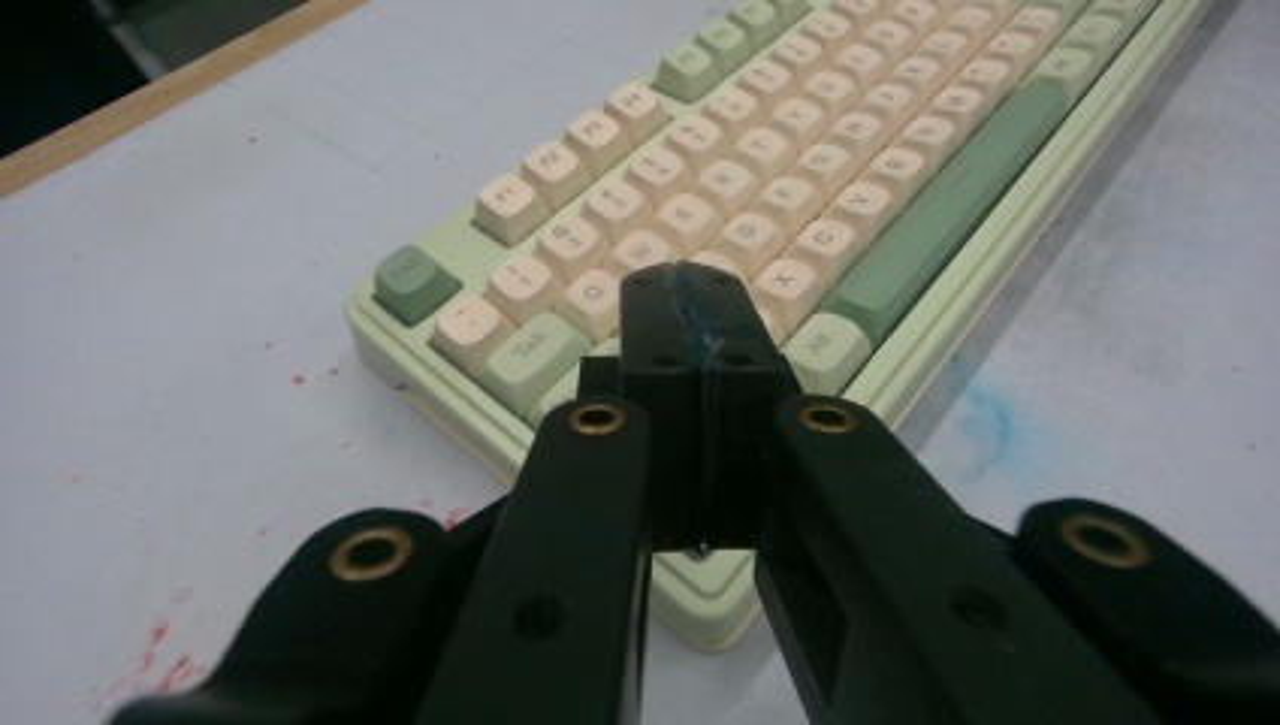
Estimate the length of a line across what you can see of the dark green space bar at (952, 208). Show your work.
Real span ~ 1.7 cm
Endpoints: (928, 187), (973, 227)
Span in pixels = sqrt((973 - 928)**2 + (227 - 187)**2) = 60 px
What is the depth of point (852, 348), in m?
0.158
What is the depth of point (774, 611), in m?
0.083
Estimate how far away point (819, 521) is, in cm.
6.7
